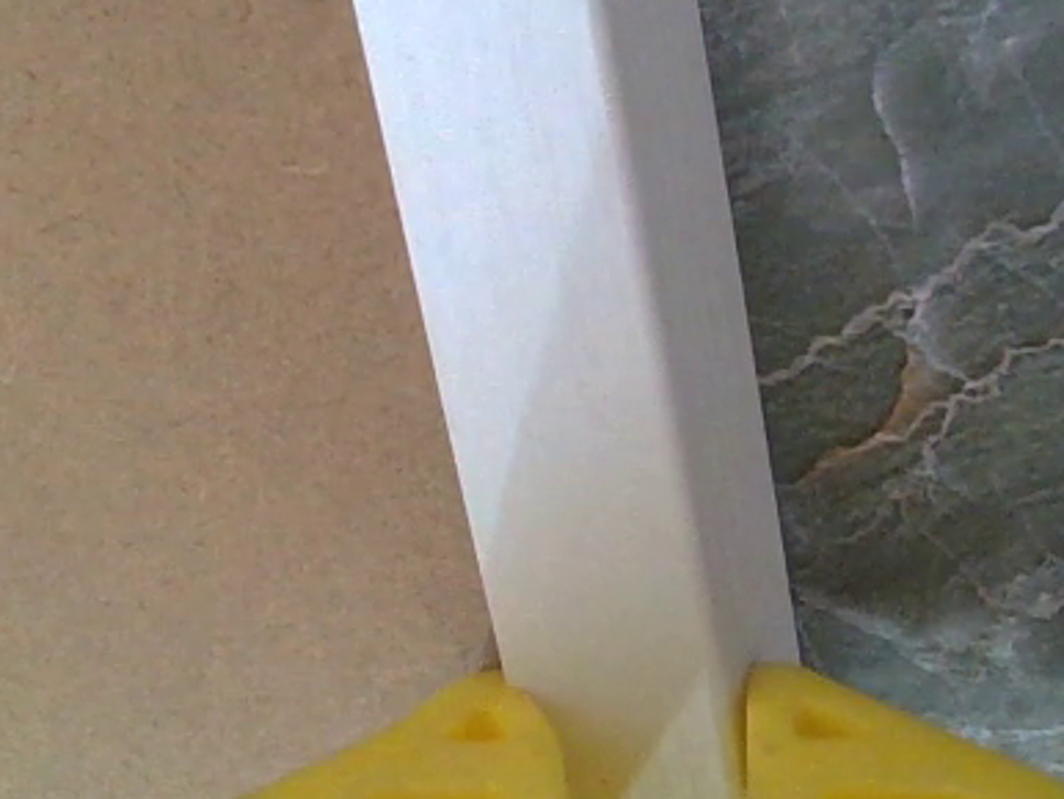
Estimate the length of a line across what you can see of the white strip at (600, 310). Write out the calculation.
Actual size ≈ 2.7 cm
Edge pixels: (431, 346), (736, 282)
Apparent size = √((736 - 431)² + (346 - 282)²) = 312 px
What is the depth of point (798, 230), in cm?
9.6
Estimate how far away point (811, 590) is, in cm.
10.5
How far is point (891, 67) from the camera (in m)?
0.090
